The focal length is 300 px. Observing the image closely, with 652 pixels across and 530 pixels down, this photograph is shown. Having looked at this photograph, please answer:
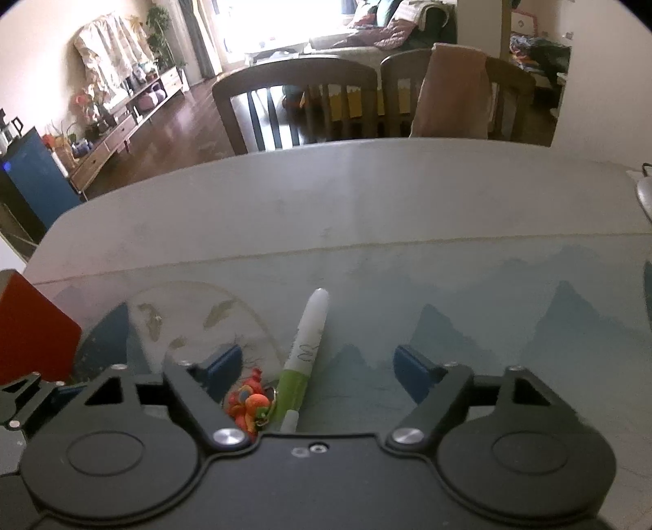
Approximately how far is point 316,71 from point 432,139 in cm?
46.2

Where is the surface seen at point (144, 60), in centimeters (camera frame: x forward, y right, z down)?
(253.5, -214.8, -269.8)

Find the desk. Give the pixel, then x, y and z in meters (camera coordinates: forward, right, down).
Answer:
[366,203], at (0.291, 0.047, -0.076)

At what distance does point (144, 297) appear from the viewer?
268 mm

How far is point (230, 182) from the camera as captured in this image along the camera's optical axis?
0.352 metres

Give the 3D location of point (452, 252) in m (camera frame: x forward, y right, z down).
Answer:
(0.242, 0.114, -0.024)

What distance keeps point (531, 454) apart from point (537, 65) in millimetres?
3425

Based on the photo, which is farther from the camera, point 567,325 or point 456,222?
point 456,222

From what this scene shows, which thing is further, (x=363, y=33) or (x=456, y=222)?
(x=363, y=33)

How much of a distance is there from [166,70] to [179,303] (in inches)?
169.66

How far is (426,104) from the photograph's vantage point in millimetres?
675

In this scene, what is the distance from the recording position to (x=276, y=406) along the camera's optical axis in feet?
0.567

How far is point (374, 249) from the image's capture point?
256mm

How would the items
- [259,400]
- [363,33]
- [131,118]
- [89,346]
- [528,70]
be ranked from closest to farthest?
[259,400]
[89,346]
[363,33]
[528,70]
[131,118]

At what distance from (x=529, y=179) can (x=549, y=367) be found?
0.756ft

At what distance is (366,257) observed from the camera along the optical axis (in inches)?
9.93

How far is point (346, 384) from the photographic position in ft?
0.638

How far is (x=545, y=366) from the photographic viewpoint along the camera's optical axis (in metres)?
0.171
